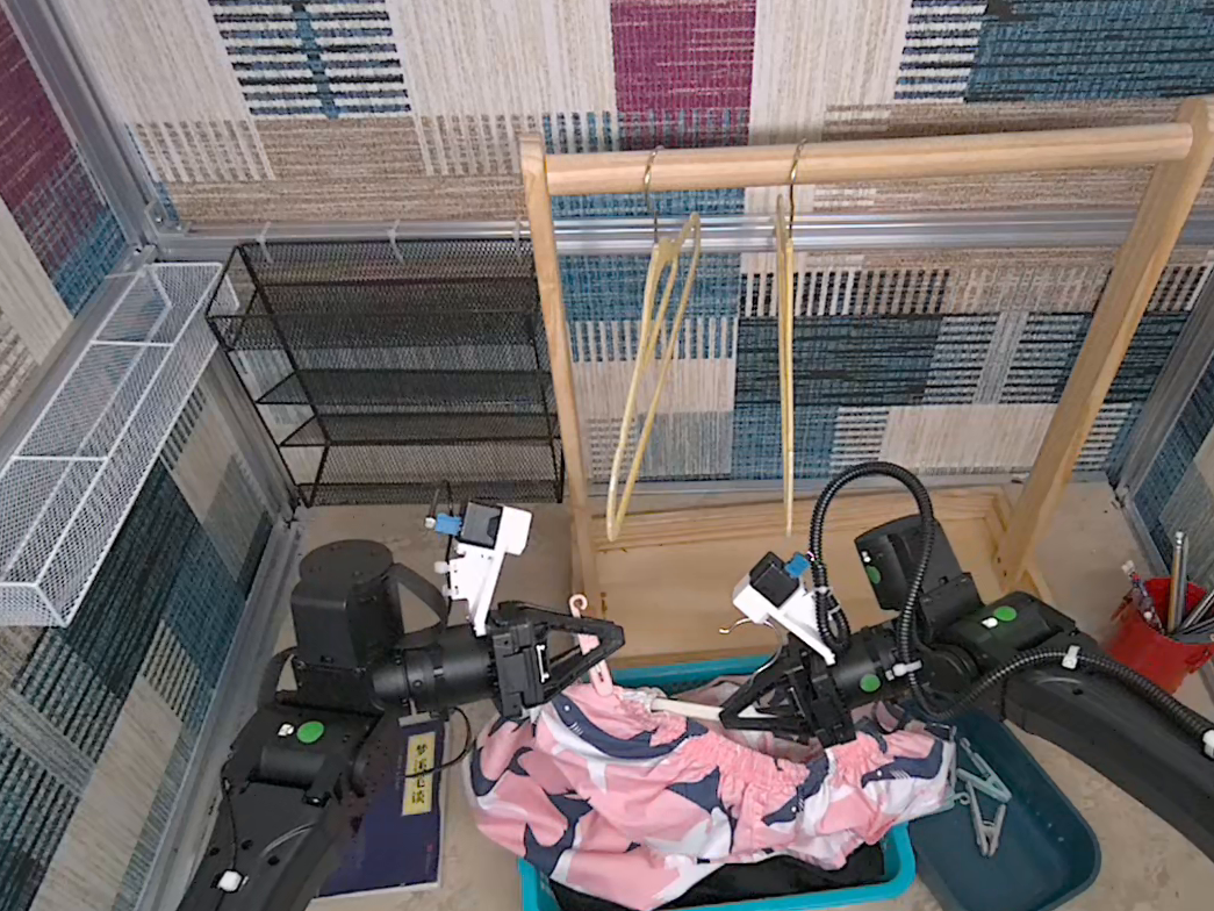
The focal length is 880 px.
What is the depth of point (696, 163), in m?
0.655
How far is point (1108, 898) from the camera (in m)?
0.874
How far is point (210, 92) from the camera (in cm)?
84.6
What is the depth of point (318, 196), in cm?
93.0
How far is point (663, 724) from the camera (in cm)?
73.1
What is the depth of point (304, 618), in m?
0.532
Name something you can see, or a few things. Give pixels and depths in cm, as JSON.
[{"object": "mint clothespin", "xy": [981, 774], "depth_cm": 94.1}, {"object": "white clothespin", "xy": [989, 832], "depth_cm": 89.8}, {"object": "yellow hanger of beige shorts", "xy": [651, 373], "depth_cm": 113.5}, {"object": "black wire shelf rack", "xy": [385, 372], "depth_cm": 111.6}]
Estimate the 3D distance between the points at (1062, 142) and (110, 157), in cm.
87.3
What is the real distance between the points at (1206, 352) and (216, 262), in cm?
113.9
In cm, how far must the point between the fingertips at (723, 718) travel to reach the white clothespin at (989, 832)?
35.4
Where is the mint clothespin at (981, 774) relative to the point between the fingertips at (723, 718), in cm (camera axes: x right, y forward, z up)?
28.7, 20.5, -9.4
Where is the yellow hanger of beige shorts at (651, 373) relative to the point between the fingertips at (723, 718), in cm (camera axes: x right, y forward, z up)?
-7.1, 40.0, 37.8
